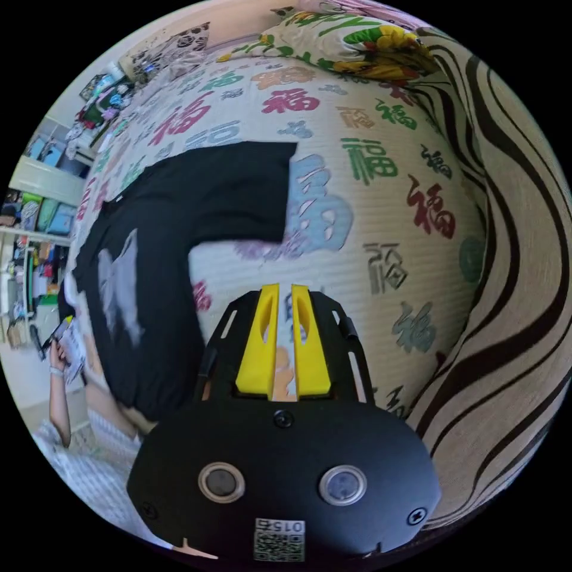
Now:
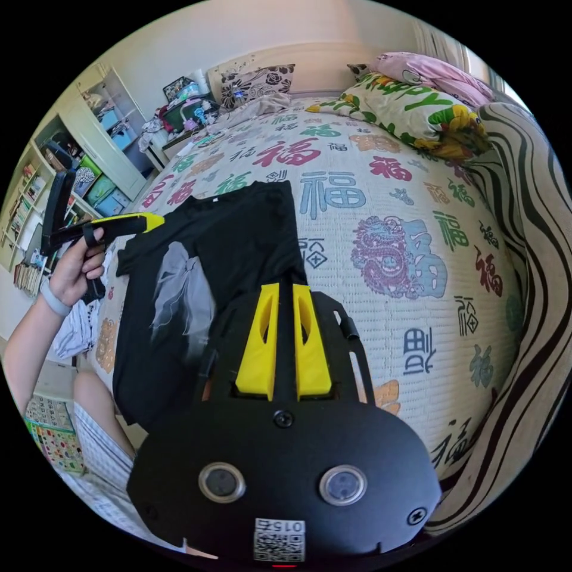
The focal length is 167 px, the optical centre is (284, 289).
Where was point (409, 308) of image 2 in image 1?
[289, 270]
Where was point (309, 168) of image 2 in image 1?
[194, 131]
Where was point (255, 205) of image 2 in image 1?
[145, 194]
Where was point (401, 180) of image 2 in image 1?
[302, 111]
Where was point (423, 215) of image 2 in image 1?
[323, 148]
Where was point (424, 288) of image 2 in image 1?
[311, 242]
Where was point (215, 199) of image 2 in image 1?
[119, 198]
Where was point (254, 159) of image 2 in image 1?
[150, 139]
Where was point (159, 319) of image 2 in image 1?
[110, 320]
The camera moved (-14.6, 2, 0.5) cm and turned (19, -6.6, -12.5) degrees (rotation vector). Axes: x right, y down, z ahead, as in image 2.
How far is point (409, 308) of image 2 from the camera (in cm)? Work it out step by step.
Same point in image 1: (289, 270)
Lens distortion: too large to triangulate
Depth ≈ 19.2 cm
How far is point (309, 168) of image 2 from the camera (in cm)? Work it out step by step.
Same point in image 1: (194, 131)
Lens distortion: too large to triangulate
Depth ≈ 32.8 cm
